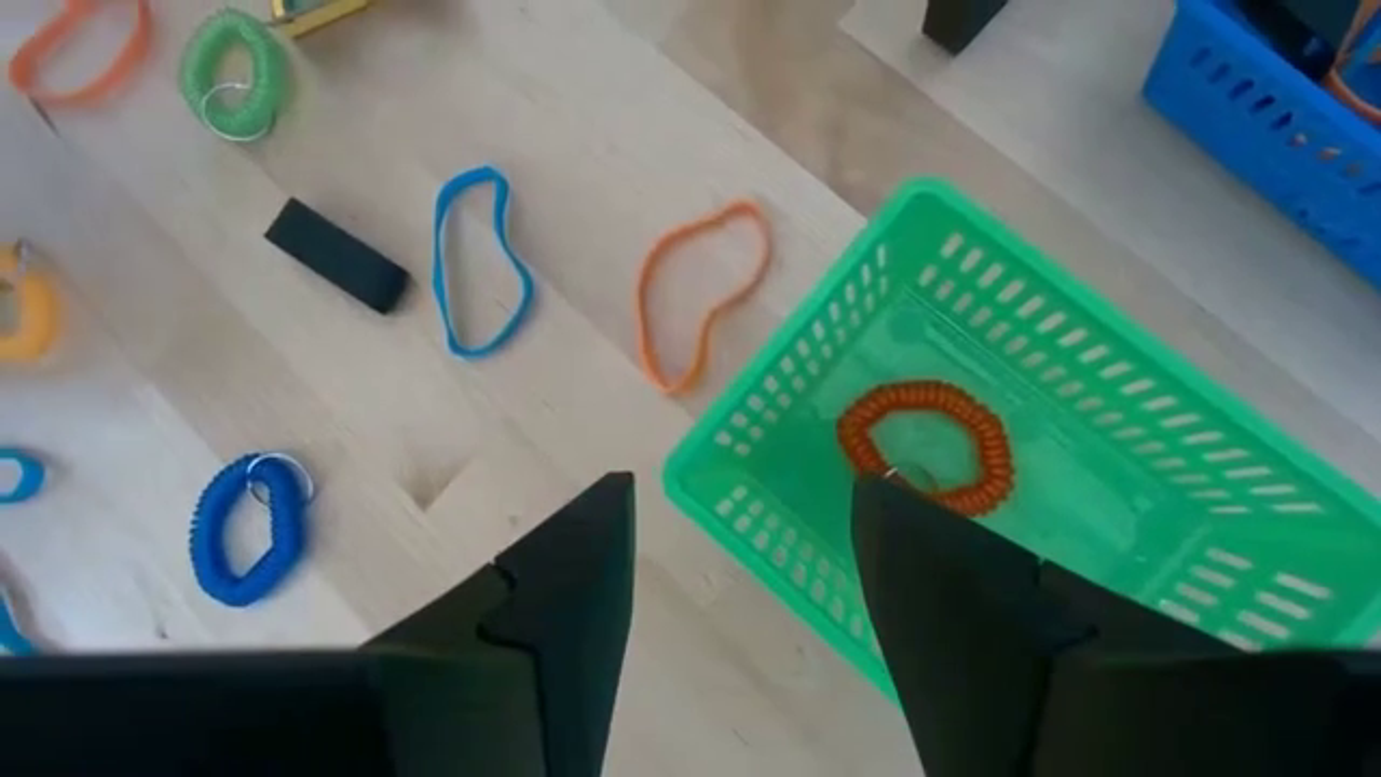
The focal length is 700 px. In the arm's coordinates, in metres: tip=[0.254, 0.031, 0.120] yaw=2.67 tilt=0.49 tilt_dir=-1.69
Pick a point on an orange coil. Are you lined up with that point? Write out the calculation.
Orange coil: at (924, 441)
Where the gripper would land: (790, 478)
Offset right in the image ≈ 0.045 m
Offset up in the image ≈ 0.013 m
Image right, in the arm's axes = (cos(yaw), sin(yaw)) = (cos(2.67), sin(2.67)) = (-0.891, 0.454)
Image up, in the arm's axes = (-sin(yaw), cos(yaw)) = (-0.454, -0.891)
Move = offset right * image right + offset up * image up = 0.045 * (-0.891, 0.454) + 0.013 * (-0.454, -0.891) = (-0.046, 0.009) m
New position = tip + move = (0.254, 0.031) + (-0.046, 0.009) = (0.208, 0.040) m
Distance to move = sqrt((-0.046)^2 + 0.009^2) = 0.047 m
Lined up (within 0.02 m)? 0.047 >= 0.02, so no
